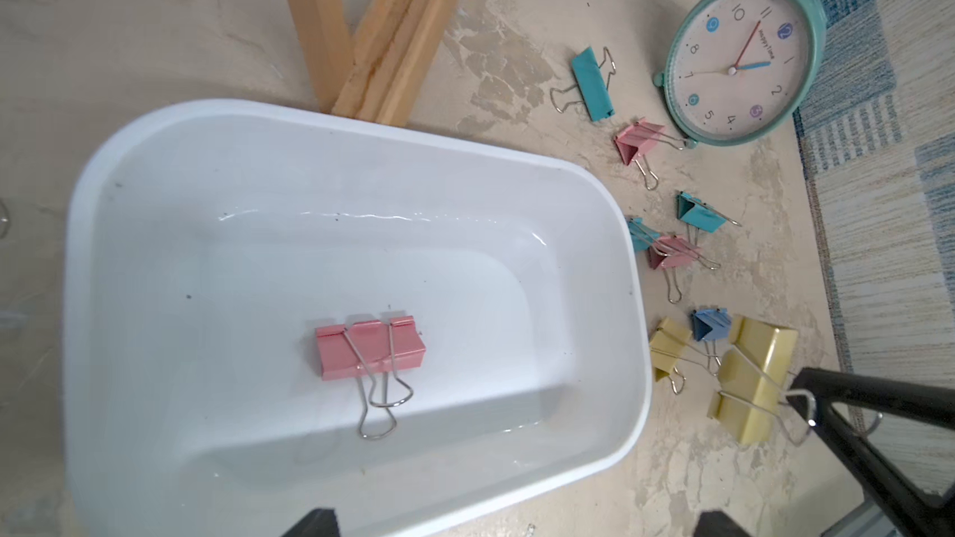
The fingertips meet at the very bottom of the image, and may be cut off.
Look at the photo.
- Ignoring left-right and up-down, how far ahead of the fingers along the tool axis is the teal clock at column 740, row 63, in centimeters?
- The teal clock at column 740, row 63: 32.9 cm.
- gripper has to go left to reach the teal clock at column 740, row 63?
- No
